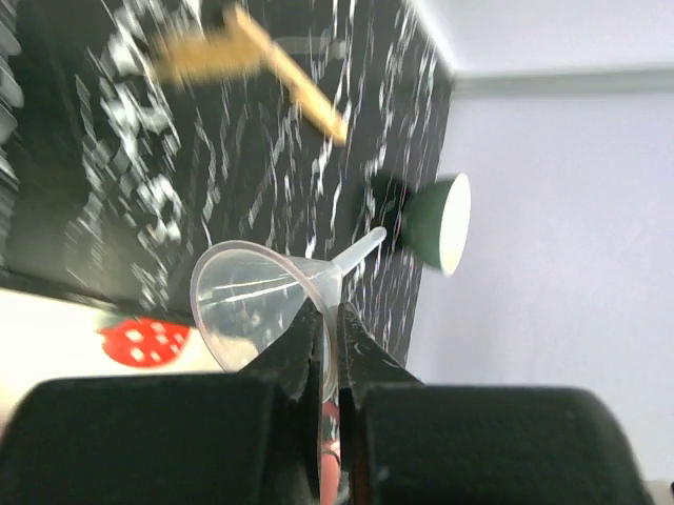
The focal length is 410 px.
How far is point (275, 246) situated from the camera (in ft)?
1.276

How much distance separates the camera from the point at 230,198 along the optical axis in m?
0.329

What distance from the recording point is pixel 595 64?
2.230 ft

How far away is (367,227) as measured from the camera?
0.547 metres

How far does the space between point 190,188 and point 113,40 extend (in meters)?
0.100

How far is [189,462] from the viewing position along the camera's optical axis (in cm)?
3.3

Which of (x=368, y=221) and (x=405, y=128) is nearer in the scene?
(x=368, y=221)

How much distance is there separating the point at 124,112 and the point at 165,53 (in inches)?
1.95

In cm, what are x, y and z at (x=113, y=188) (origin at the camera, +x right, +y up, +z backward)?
(-13.6, 4.1, -24.6)

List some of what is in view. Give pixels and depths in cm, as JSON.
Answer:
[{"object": "funnel", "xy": [253, 300], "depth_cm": 18.3}]

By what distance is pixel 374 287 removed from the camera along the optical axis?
23.53 inches

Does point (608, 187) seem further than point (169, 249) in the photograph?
Yes

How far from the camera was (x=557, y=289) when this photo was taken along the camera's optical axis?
28.61 inches

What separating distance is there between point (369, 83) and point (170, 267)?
33.4 cm

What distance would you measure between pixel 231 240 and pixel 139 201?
92 mm

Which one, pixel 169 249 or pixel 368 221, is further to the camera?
pixel 368 221

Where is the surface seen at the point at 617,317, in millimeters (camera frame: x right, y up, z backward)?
(468, -102, -682)

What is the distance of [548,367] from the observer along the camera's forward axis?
2.397ft
